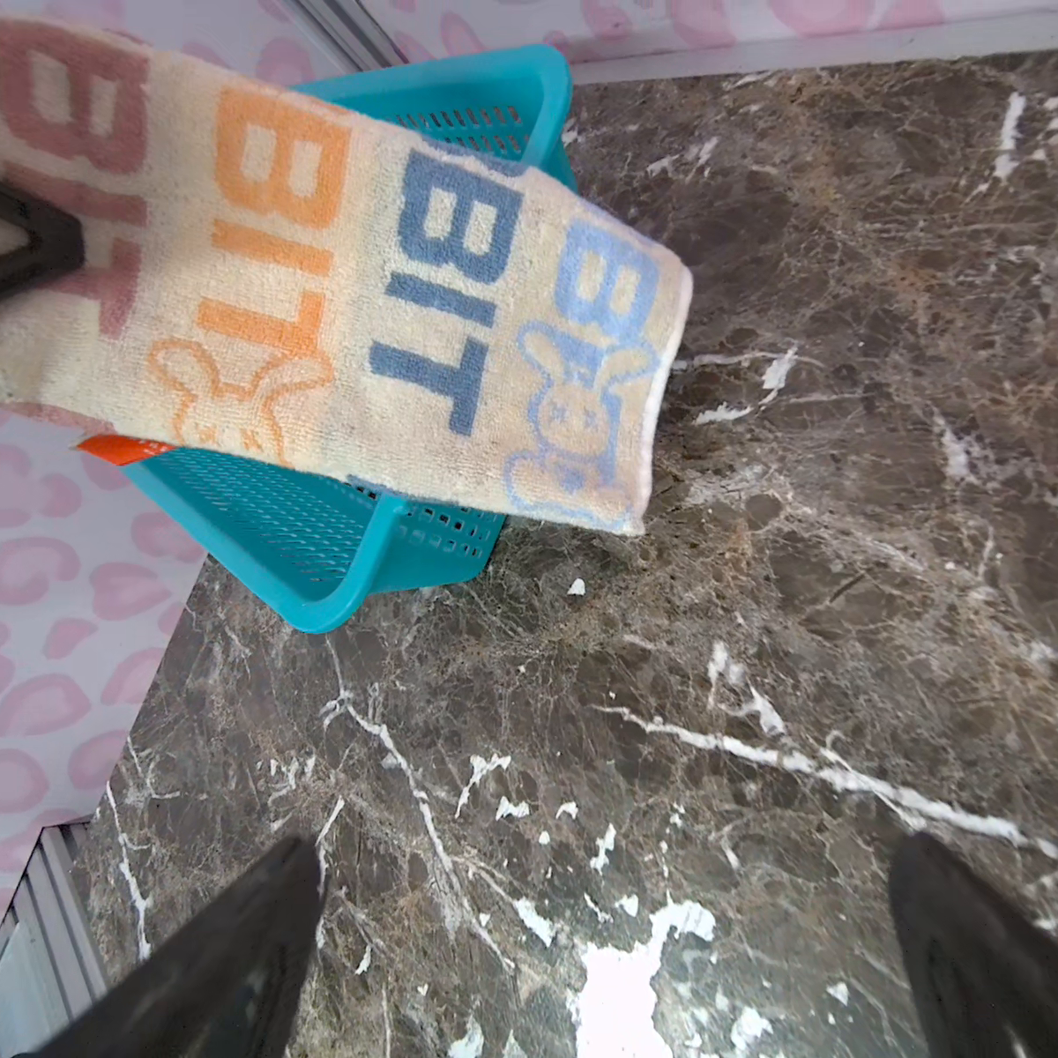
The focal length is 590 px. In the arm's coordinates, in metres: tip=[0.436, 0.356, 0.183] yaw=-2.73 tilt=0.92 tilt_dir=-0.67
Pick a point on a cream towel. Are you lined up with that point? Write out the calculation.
Cream towel: at (346, 302)
Where the gripper would land if it went straight down: (819, 787)
Error right in the image ≈ -0.119 m
Error up in the image ≈ 0.160 m
Image right, in the arm's axes = (cos(yaw), sin(yaw)) = (cos(-2.73), sin(-2.73)) = (-0.916, -0.400)
Image up, in the arm's axes = (-sin(yaw), cos(yaw)) = (0.400, -0.916)
Move = error right × image right + error up × image up = -0.119 × (-0.916, -0.400) + 0.160 × (0.400, -0.916) = (0.173, -0.099) m
Goal = tip + move = (0.436, 0.356) + (0.173, -0.099) = (0.609, 0.257) m
Length of the move = √(0.173² + (-0.099)²) = 0.199 m
Lined up (within 0.02 m)? 0.199 ≥ 0.02, so no
